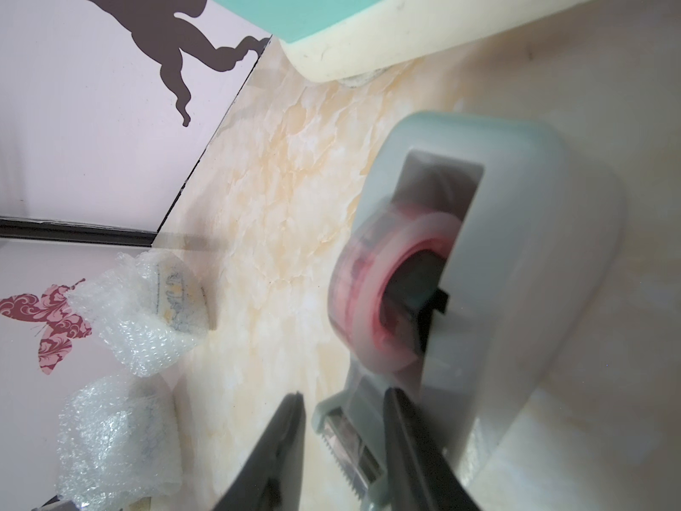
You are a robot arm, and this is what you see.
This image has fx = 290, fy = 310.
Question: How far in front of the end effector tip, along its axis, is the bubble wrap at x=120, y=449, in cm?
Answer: 14.7 cm forward.

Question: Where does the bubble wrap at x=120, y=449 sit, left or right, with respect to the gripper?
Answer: Left, judging by the image.

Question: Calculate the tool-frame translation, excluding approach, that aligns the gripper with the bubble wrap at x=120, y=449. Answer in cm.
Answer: Move the gripper 27.9 cm left and 27.9 cm down.

